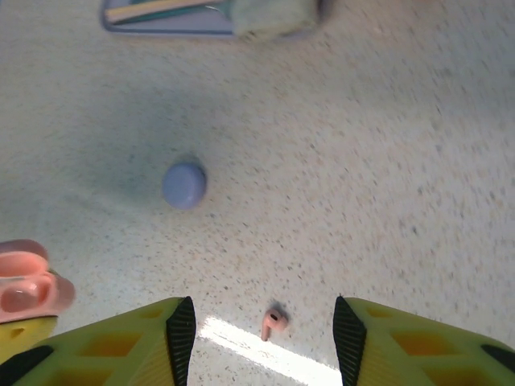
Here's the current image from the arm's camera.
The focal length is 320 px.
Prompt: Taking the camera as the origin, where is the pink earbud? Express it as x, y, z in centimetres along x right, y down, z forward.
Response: (1.4, 11.1, 27.8)

